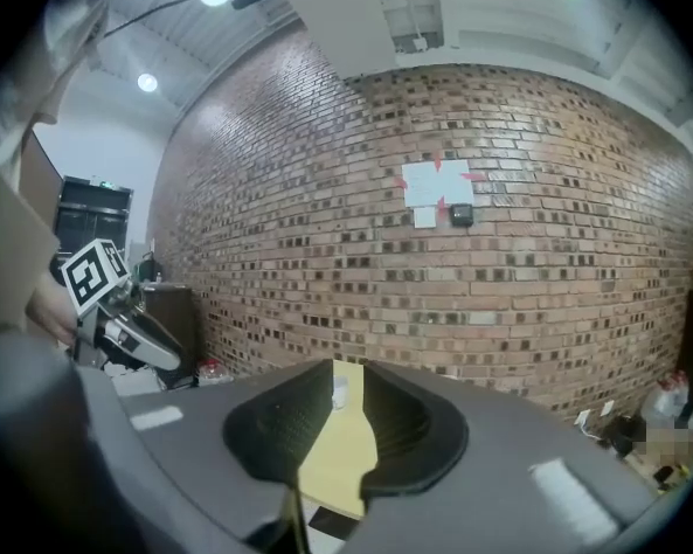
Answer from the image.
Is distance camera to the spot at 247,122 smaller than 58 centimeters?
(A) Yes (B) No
B
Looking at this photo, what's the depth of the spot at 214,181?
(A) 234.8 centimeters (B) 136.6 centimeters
B
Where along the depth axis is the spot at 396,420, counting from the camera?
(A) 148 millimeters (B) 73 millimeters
B
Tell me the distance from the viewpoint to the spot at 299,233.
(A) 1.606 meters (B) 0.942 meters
B
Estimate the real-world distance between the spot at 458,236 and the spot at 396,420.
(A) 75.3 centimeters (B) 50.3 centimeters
A
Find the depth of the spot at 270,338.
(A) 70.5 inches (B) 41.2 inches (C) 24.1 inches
B
